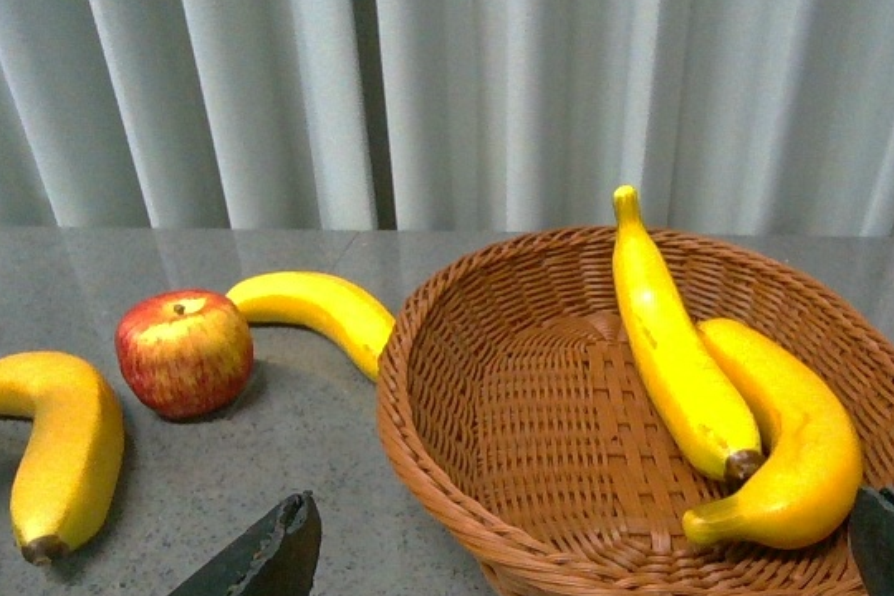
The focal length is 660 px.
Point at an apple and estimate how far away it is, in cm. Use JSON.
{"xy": [182, 341], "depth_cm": 35.5}
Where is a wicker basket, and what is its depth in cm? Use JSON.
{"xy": [520, 426], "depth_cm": 35.3}
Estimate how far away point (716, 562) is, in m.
0.28
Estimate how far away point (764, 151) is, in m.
0.65
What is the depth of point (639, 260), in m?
0.39
